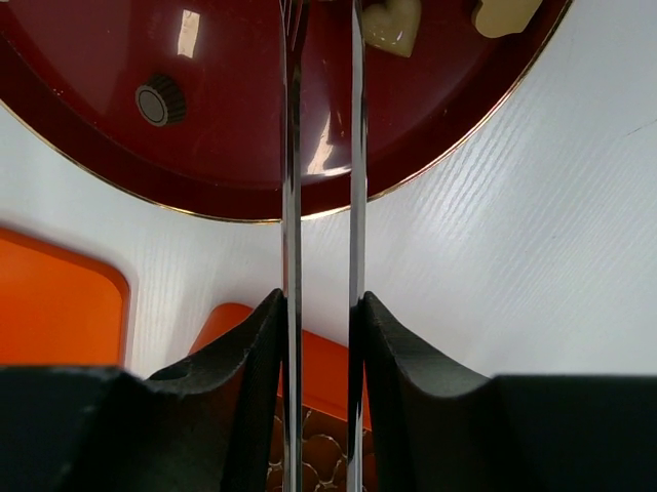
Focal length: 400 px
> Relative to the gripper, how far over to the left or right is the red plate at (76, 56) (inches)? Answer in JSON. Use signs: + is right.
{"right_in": -5.2}
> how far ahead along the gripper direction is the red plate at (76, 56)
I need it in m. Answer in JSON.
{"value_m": 0.127}
